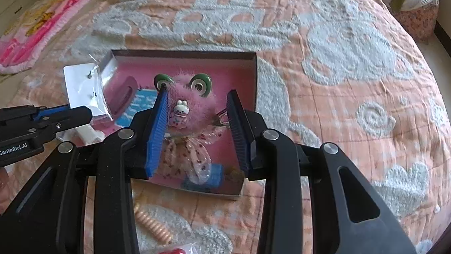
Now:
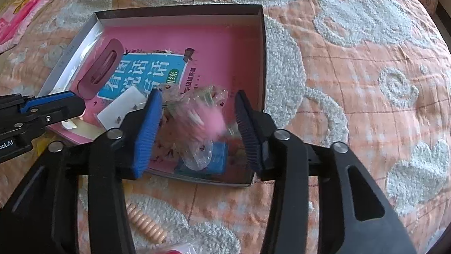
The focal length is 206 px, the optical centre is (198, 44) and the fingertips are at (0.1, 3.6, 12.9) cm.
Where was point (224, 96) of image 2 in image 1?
[222, 129]
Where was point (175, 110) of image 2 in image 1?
[182, 135]
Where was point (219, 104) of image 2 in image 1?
[217, 135]
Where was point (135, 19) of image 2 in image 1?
[147, 59]
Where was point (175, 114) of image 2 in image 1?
[182, 139]
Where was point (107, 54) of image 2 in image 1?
[124, 89]
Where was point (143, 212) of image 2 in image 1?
[154, 218]
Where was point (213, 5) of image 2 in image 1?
[215, 51]
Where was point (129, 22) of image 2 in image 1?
[142, 61]
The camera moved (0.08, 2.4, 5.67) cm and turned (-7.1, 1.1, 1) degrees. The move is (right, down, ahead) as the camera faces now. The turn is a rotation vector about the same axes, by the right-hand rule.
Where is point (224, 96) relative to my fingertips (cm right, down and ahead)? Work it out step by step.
Same point in image 1: (222, 129)
Lens distortion: small
Without the rotation = (222, 129) rotated by (7.1, -1.1, -1) degrees = (218, 100)
Disparity in x = 218 - 224 = -6 px, too small to triangulate
Depth by eye: about 20.5 cm
Right of the camera: about 2.7 cm
Down from the camera: about 5.3 cm
Offset = (right, down, depth) - fingertips = (2.7, 5.3, 20.5) - (0.1, 3.6, 12.9) = (2.6, 1.7, 7.6) cm
If I closed now, would that point be between the fingertips? no
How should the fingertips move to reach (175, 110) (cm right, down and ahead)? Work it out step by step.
Same point in image 1: (182, 135)
Lens distortion: small
Without the rotation = (182, 135) rotated by (7.1, -1.1, -1) degrees = (180, 106)
Disparity in x = 180 - 175 = 5 px, too small to triangulate
Depth by eye: about 18.4 cm
Right of the camera: about -2.1 cm
Down from the camera: about 6.1 cm
Offset = (right, down, depth) - fingertips = (-2.1, 6.1, 18.4) - (0.1, 3.6, 12.9) = (-2.2, 2.5, 5.5) cm
If I closed now, would that point be between the fingertips? no
